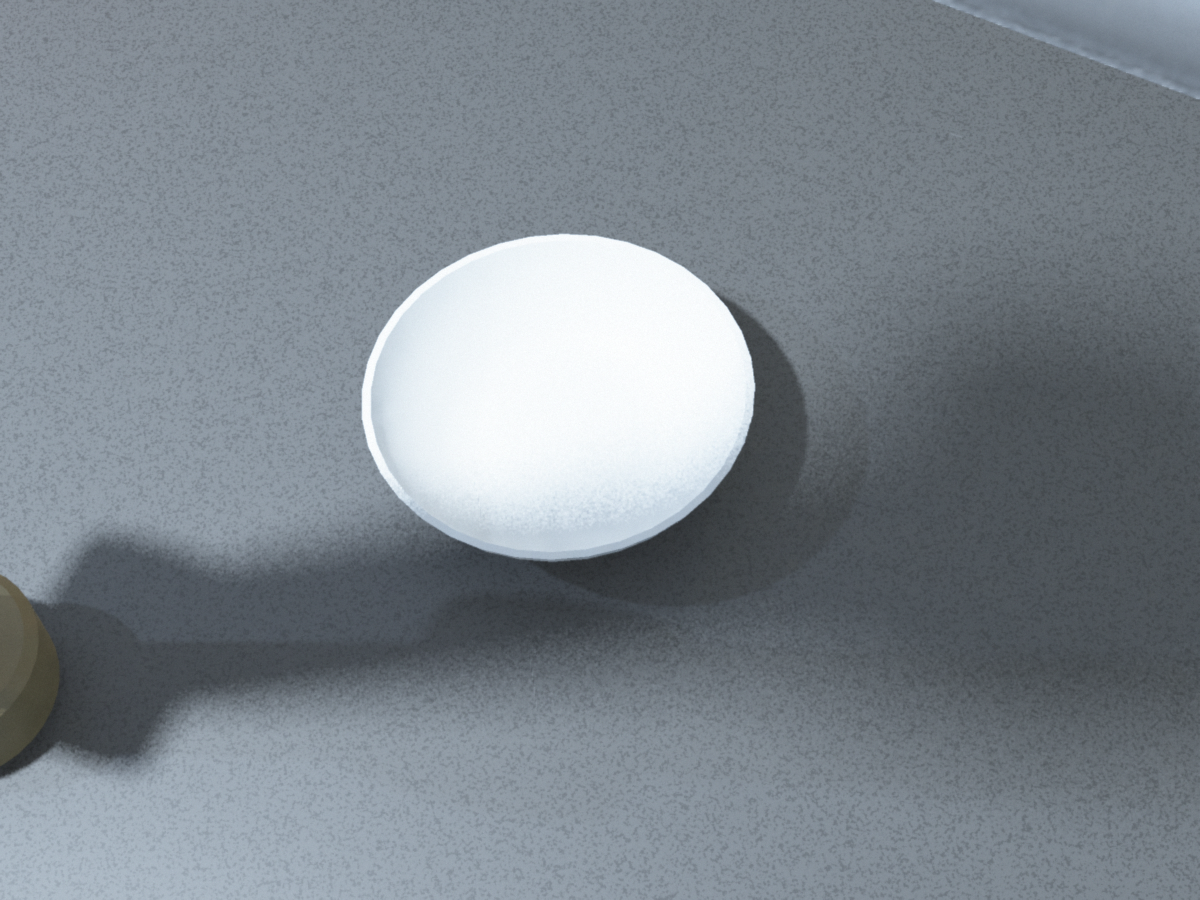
The image puts pixel (689, 449) at a depth of 74.5 centimetres.
The bowl at (558, 397) appears at a camera distance of 76.9 centimetres.
In this image, the depth of pixel (684, 645) is roughly 71.3 centimetres.
The actual distance between pixel (300, 335) and the bowl at (558, 397) is close to 11.0 centimetres.
